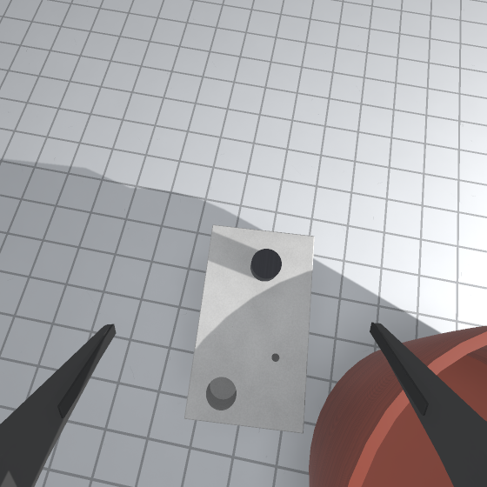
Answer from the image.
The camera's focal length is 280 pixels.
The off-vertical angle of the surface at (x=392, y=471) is 90°.
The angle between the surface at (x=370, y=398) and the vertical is 9°.
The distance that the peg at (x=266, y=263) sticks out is 13 mm.
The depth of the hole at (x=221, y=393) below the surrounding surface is 19 mm.
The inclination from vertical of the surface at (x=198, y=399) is 90°.
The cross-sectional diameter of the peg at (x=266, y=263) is 16 mm.
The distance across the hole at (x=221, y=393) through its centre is 16 mm.
